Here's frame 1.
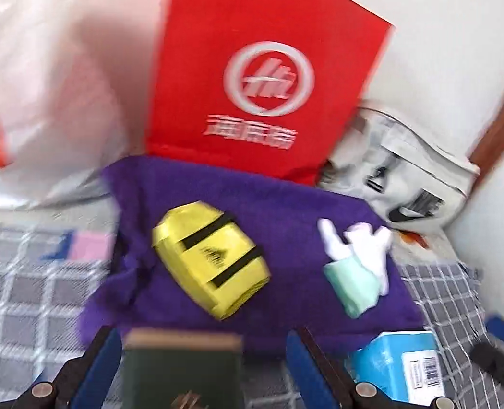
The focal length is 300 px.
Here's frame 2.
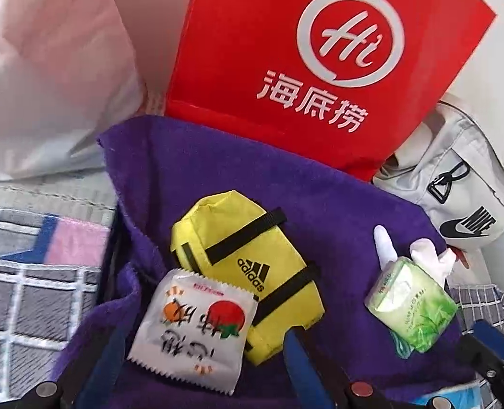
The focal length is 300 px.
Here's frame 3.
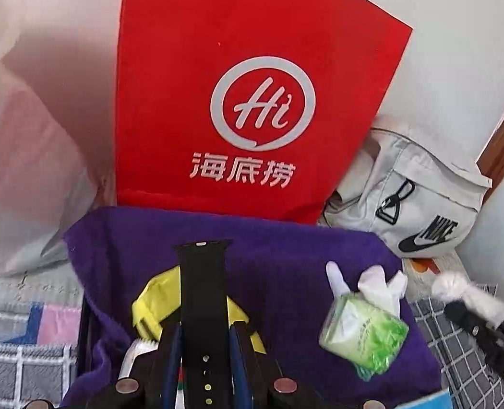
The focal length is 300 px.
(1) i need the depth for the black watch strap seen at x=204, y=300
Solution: Roughly 5 in
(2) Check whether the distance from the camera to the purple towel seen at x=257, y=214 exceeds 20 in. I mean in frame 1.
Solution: No
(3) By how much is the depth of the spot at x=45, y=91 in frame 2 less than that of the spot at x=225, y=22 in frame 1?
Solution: 4 in
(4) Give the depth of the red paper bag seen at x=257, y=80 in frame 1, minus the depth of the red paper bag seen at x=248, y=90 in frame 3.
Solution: 3 in
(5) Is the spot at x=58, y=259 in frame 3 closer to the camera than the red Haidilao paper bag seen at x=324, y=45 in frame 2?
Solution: No
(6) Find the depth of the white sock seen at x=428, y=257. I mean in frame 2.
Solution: Roughly 10 in
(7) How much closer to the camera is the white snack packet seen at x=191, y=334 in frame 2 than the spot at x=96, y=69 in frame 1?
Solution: 3 in
